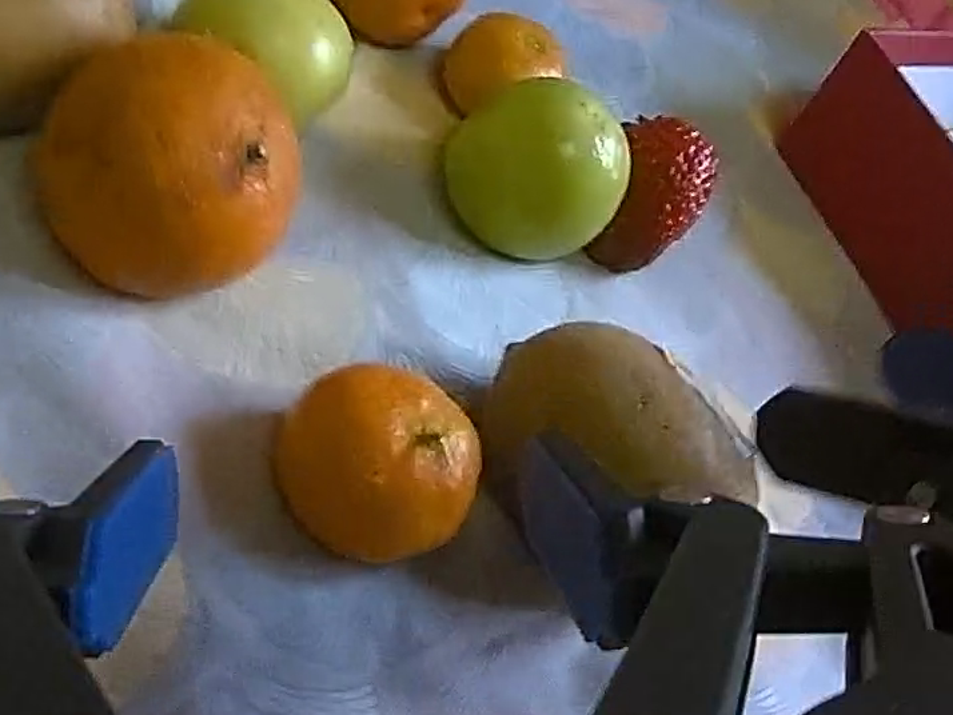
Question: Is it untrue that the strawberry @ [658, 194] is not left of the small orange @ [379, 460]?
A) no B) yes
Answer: A)

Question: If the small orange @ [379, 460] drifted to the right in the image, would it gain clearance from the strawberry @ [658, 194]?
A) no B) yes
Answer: A)

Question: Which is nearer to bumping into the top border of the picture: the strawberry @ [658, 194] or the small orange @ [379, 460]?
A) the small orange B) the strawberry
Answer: B)

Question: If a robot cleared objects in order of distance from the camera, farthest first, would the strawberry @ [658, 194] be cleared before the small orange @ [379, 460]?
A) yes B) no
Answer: A)

